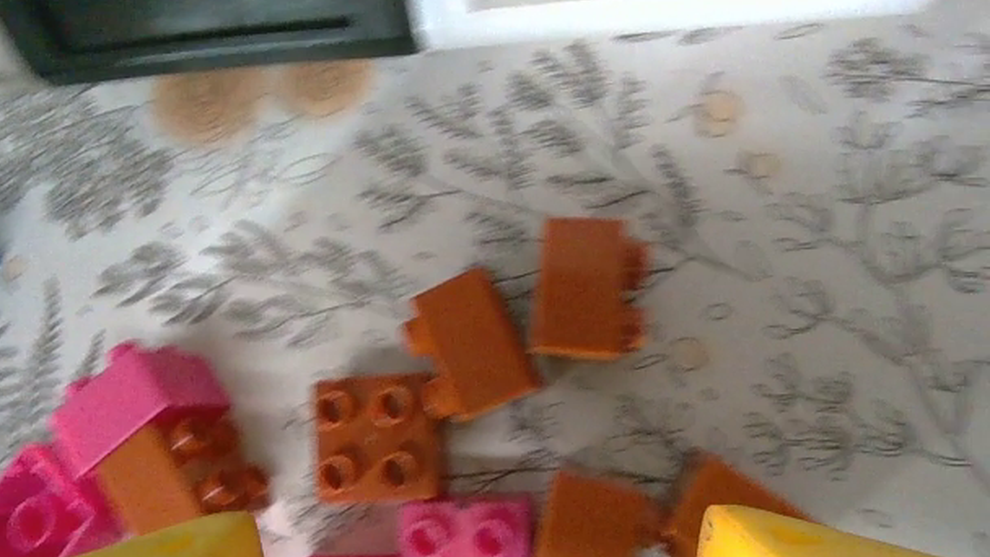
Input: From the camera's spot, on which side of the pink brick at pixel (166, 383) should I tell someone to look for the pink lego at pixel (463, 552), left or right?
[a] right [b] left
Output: a
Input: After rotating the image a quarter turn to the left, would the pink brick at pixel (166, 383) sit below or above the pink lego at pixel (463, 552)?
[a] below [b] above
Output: a
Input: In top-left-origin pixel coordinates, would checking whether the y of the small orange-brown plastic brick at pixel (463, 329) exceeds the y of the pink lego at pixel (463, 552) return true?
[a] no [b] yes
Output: a
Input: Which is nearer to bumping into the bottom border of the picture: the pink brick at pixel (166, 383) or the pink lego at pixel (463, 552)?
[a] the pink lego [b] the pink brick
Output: a
